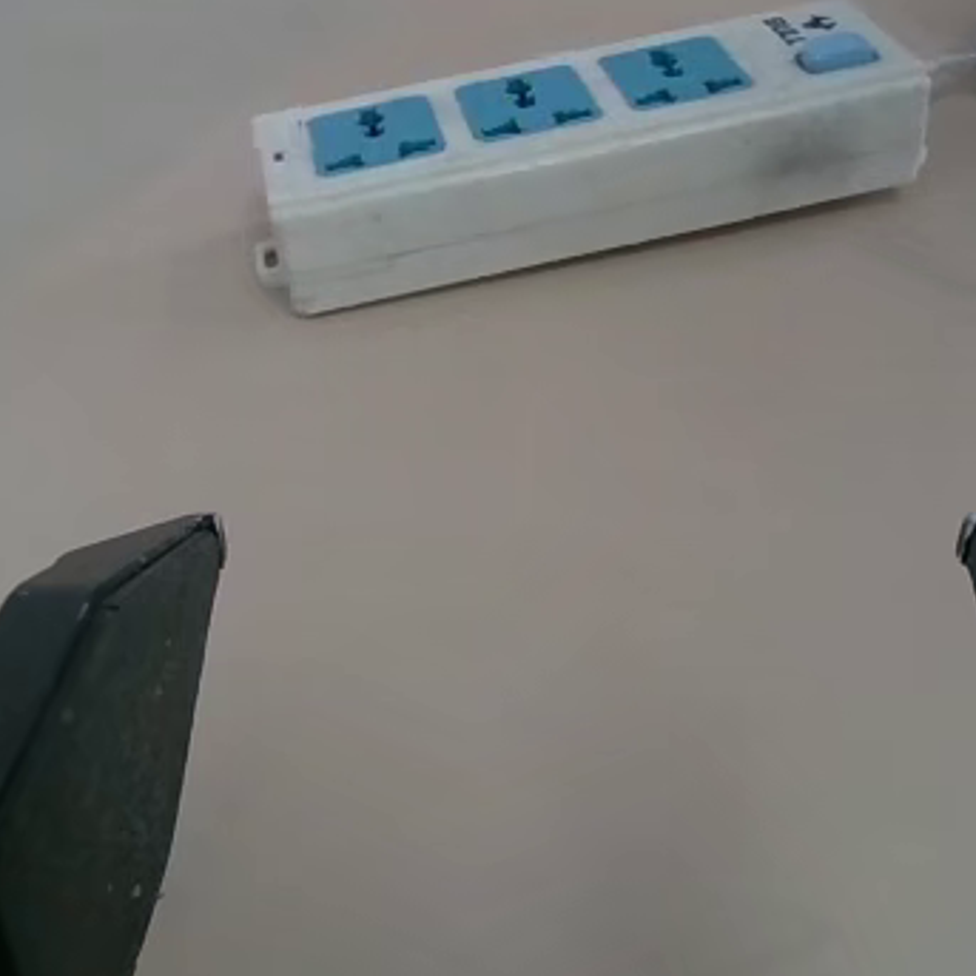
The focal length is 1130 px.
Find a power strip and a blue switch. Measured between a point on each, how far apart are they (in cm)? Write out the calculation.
Power strip: at (613, 146), depth: about 29.2 cm
Blue switch: at (835, 52), depth: about 30.3 cm
Difference across the image: about 6.8 cm
Depth difference = 30.3 - 29.2 = 1.1 cm
Distance = sqrt(difference across the image^2 + depth difference^2) = sqrt(6.8^2 + 1.1^2) = 6.9 cm
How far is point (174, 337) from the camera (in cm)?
31.4
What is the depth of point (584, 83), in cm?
31.2
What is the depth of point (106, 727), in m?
0.073
